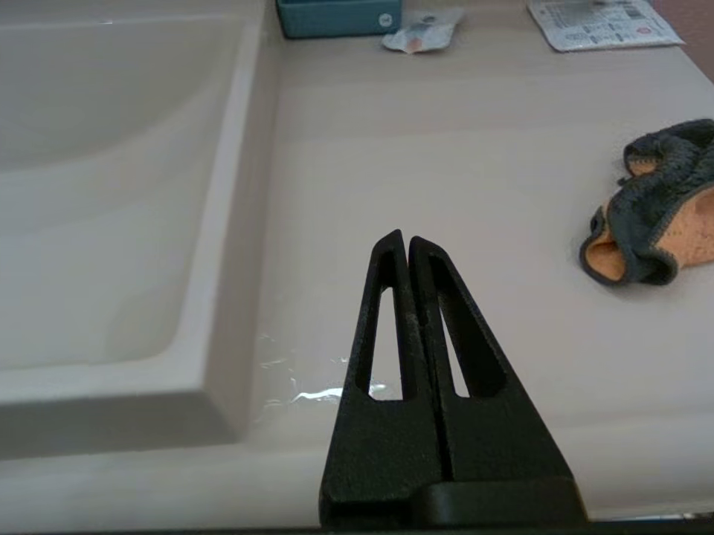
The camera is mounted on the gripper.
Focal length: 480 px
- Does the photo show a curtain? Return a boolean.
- false
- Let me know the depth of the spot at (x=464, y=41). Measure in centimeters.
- 47.9 centimetres
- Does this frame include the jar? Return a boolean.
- false
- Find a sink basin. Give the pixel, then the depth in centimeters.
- (x=62, y=208), 43.1 centimetres
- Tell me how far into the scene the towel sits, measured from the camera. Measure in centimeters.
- 26.8 centimetres
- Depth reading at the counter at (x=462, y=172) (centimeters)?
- 35.3 centimetres
